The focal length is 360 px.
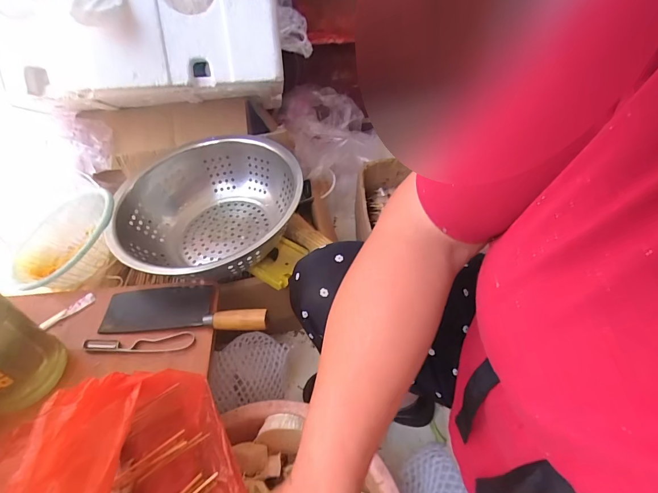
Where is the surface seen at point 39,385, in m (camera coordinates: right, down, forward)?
(-0.404, 0.195, 0.500)

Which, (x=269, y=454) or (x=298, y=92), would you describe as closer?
(x=269, y=454)

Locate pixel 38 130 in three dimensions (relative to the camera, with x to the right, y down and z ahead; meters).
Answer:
(-0.590, -0.236, 0.729)

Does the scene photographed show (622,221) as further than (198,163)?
No

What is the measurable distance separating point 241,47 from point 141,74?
0.19 metres

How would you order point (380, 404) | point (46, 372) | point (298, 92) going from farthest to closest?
point (298, 92), point (46, 372), point (380, 404)

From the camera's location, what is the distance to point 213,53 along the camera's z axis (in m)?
0.72

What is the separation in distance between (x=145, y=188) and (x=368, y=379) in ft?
2.10

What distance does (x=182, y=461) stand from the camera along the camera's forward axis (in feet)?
1.44

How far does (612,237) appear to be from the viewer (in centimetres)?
16.7

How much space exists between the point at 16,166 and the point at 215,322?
1.821 feet

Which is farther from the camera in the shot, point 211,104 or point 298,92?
point 298,92

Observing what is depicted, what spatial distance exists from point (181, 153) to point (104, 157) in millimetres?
178

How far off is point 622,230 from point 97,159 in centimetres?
91.8

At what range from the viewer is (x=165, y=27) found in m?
0.66

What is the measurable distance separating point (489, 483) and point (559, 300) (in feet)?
0.69

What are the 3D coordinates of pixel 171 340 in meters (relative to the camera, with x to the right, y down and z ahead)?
(-0.242, 0.145, 0.552)

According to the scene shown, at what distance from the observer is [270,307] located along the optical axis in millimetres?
743

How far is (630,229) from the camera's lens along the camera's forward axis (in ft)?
0.53

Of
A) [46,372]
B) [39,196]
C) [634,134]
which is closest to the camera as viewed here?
[634,134]

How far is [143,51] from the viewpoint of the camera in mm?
644

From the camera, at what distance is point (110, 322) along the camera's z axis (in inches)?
22.48

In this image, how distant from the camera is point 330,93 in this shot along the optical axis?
1291 millimetres
